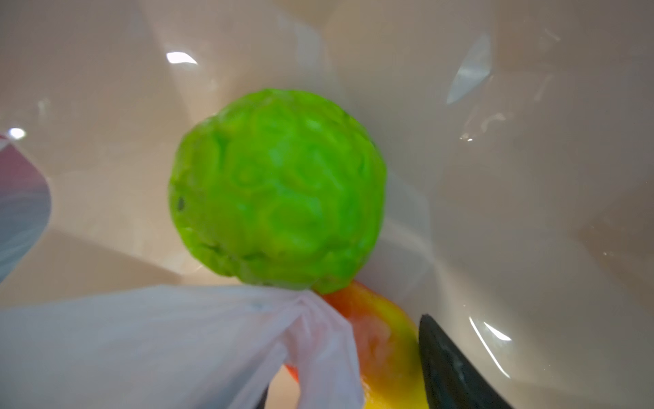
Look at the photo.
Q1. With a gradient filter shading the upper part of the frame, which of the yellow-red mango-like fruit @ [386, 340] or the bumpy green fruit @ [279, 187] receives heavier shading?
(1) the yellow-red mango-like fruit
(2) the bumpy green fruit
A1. (2)

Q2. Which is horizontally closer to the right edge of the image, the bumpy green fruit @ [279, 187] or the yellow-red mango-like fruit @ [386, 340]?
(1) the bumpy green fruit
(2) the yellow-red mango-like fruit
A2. (2)

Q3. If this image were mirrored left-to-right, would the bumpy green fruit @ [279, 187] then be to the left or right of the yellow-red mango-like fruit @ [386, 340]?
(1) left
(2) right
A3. (2)

